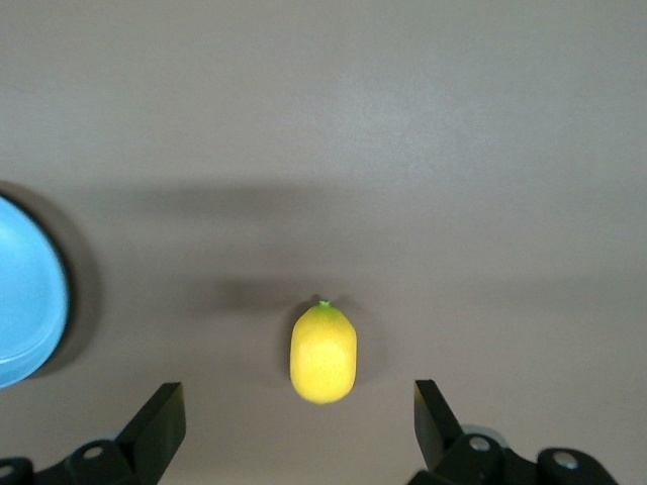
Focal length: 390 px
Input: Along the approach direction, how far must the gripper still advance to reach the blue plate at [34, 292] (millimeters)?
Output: 195mm.
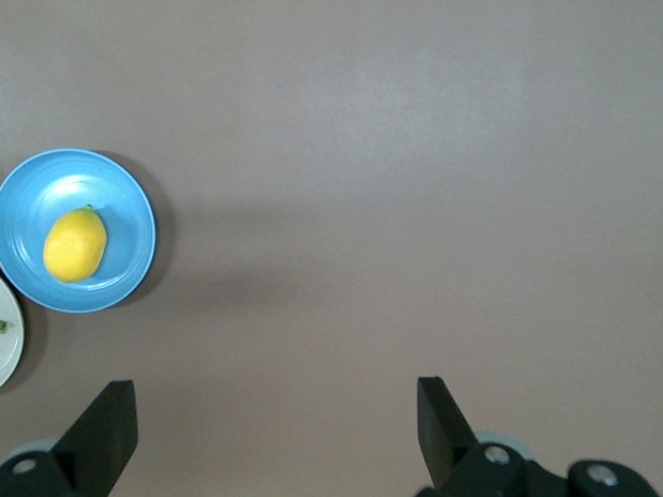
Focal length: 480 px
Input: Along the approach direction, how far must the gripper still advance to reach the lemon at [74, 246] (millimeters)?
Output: 367mm.
